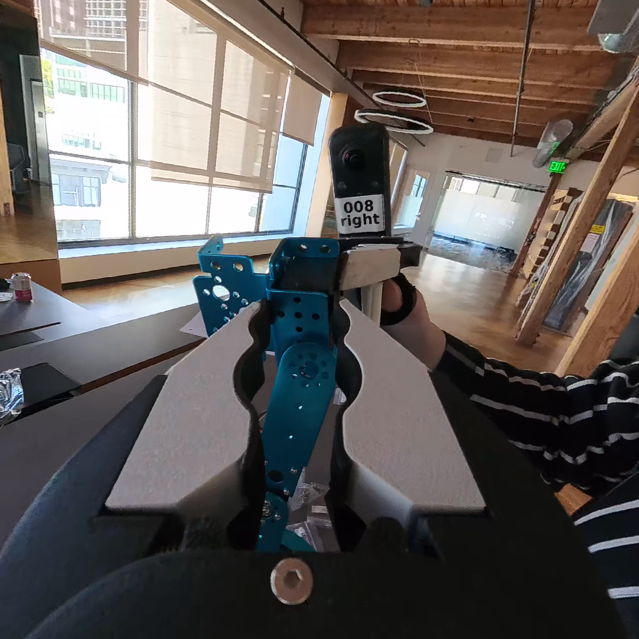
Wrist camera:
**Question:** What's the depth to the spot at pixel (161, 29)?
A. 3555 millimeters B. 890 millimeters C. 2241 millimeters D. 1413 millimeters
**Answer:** A. 3555 millimeters

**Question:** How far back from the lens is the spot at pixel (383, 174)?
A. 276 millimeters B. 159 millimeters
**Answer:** A. 276 millimeters

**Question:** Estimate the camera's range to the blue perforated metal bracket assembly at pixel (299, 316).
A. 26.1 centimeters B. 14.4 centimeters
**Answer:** B. 14.4 centimeters

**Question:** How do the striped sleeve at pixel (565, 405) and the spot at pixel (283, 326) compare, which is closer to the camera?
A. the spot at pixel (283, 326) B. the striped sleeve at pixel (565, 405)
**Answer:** A. the spot at pixel (283, 326)

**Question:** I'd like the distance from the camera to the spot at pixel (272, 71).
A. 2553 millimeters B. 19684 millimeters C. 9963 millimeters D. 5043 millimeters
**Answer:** D. 5043 millimeters

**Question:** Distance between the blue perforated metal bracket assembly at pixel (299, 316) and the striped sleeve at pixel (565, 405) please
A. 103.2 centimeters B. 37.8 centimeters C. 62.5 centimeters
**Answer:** B. 37.8 centimeters

